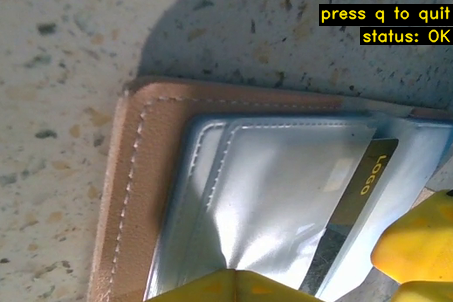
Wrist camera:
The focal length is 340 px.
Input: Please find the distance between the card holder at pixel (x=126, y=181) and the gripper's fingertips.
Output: I'd put it at 47 millimeters.
